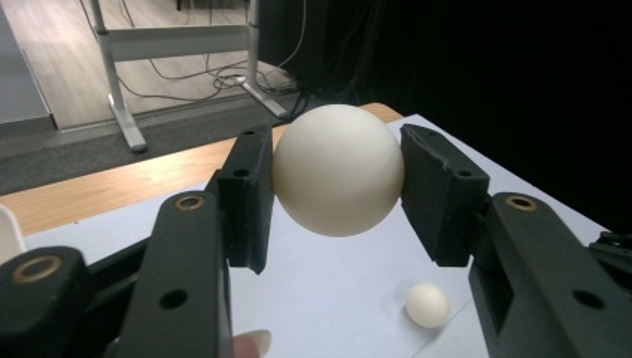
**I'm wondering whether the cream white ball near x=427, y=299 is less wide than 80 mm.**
Yes

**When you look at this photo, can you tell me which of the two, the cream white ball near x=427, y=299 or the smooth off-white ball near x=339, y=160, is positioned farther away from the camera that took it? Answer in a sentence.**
From the camera's viewpoint, the farther of the cream white ball near x=427, y=299 and the smooth off-white ball near x=339, y=160 is the cream white ball.

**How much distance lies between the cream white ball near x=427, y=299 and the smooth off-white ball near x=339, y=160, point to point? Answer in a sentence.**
The actual distance between the cream white ball near x=427, y=299 and the smooth off-white ball near x=339, y=160 is close to 245 mm.

